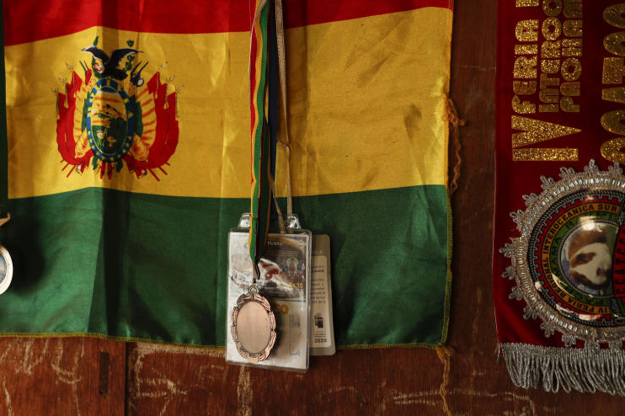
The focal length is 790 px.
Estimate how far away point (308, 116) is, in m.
0.808
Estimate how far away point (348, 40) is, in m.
0.795
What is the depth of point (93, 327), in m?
0.836
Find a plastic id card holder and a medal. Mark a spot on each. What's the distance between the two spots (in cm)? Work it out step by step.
Plastic id card holder: pixel (275, 290), depth ≈ 78.7 cm
Medal: pixel (253, 326), depth ≈ 77.8 cm
Gap across the image ≈ 4.1 cm
Depth gap = 78.7 − 77.8 = 0.9 cm
Total distance = √(gap across the image² + depth gap²) = √(4.1² + 0.9²) = 4.2 cm
